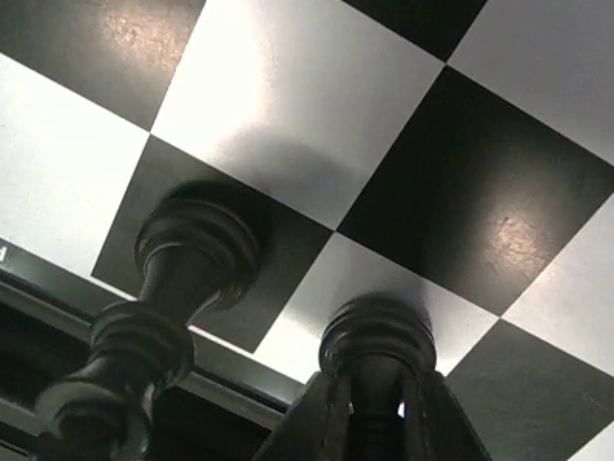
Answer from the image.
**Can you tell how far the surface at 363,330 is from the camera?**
9.7 centimetres

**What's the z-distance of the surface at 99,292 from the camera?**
11.1 centimetres

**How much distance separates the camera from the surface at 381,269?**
9.8 centimetres

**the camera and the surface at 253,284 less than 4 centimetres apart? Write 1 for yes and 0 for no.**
0

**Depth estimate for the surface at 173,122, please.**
9.1 centimetres

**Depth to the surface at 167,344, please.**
7.6 centimetres

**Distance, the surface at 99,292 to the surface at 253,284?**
3.0 centimetres

